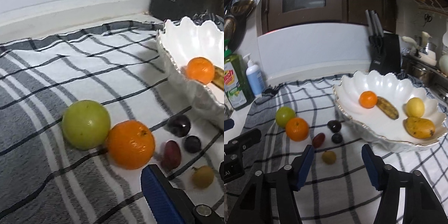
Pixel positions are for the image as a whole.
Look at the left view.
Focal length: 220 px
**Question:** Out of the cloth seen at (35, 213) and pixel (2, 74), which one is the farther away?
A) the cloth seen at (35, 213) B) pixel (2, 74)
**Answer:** B)

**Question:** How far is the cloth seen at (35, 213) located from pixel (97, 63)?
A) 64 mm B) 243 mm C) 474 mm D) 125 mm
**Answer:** B)

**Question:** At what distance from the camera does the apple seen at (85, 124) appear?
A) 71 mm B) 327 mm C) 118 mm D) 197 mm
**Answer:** D)

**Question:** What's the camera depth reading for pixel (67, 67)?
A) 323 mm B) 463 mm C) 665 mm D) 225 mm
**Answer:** A)

